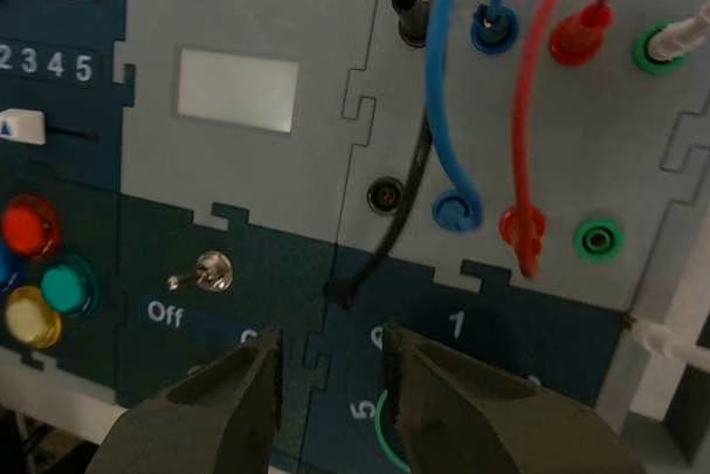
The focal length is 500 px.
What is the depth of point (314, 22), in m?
0.169
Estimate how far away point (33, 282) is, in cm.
24.4
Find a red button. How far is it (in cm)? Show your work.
Position in the image: (30, 233)
Opposite edges: (30, 196), (30, 256)
Span in the image = 256 - 196 = 60 px
Real span ≈ 2.8 cm
Depth = focal length * real span / span in the image = 500 * 2.8 / 60 = 23.3 cm
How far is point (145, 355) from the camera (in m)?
0.232
